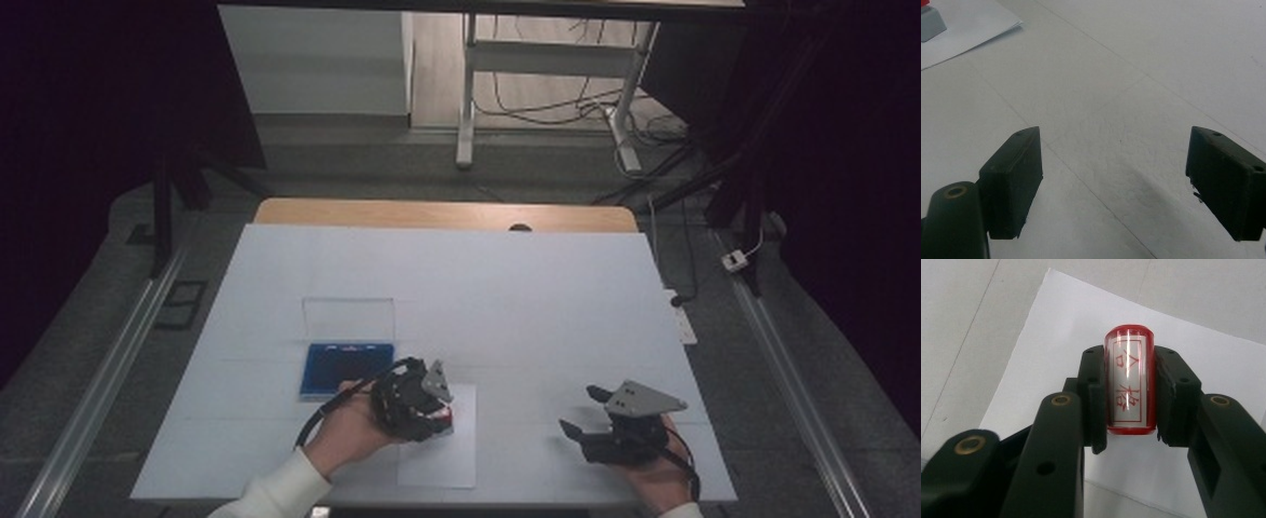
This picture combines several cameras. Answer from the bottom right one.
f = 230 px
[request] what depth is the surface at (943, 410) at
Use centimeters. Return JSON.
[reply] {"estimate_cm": 14.1}
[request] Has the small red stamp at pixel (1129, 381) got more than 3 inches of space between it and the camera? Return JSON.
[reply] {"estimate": true}
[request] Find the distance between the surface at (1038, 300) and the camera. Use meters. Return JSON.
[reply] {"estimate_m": 0.142}
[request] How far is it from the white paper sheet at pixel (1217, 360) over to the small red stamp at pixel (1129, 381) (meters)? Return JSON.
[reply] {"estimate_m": 0.068}
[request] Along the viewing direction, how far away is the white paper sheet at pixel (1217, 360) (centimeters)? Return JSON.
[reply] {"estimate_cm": 13.1}
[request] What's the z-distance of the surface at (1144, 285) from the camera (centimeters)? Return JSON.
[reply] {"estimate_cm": 14.2}
